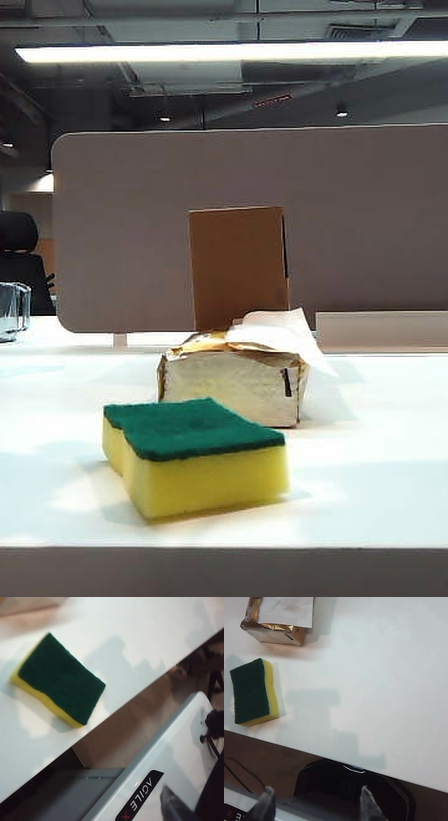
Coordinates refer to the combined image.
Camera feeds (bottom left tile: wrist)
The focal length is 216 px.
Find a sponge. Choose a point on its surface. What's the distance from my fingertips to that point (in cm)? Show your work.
Where the fingertips would meet: pixel (76, 794), depth ~ 9.5 cm
Sponge: pixel (60, 678), depth ~ 25.6 cm
Ahead = object depth - fingertip depth = 25.6 - 9.5 = 16.1 cm
Right of the fingertips ~ -3.5 cm
Down from the fingertips ~ -7.2 cm
Straight-line distance = sqrt(ahead**2 + right**2 + down**2) = sqrt(16.1**2 + (-3.5)**2 + (-7.2)**2) = 18.0 cm
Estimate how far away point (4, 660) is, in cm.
24.7
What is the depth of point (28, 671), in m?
0.232
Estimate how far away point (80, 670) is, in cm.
27.6
